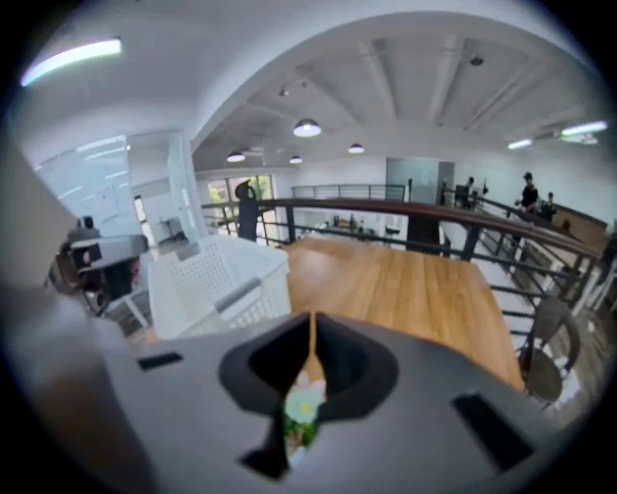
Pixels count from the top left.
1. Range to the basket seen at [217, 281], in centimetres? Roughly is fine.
46 cm
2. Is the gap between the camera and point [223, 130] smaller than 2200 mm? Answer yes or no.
No
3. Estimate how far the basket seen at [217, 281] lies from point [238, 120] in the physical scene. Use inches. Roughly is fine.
207 in
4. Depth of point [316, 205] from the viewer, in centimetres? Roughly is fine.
100 cm
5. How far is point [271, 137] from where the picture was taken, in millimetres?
4983 mm
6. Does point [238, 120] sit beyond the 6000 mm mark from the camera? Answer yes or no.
No
